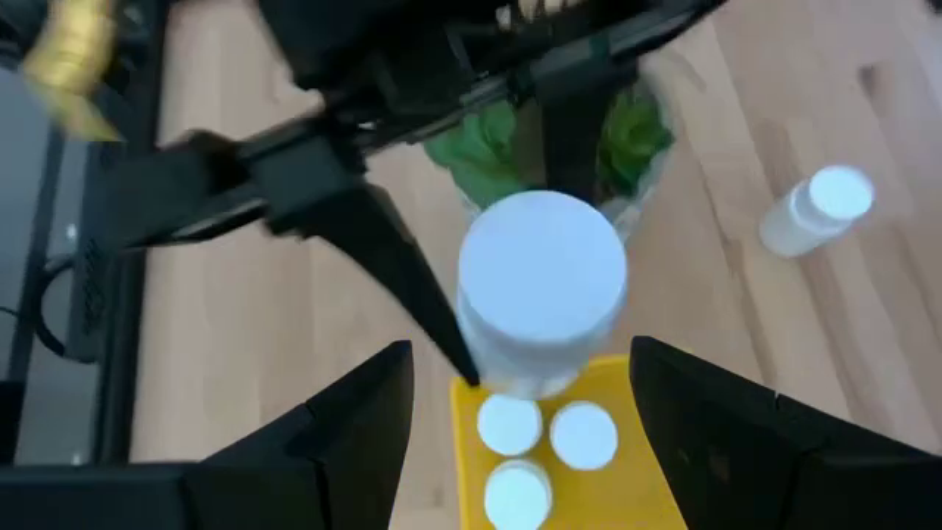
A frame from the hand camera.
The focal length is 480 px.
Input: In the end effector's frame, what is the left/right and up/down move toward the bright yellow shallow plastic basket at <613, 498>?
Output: 0.083 m right / 0.197 m down
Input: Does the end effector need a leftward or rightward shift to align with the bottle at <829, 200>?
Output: right
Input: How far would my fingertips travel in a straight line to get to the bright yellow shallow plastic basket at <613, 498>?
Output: 0.262 m
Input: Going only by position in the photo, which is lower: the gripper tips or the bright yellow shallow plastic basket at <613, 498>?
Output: the bright yellow shallow plastic basket at <613, 498>
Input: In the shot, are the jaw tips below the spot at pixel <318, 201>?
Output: yes
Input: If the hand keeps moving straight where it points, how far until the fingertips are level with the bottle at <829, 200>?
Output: 0.195 m
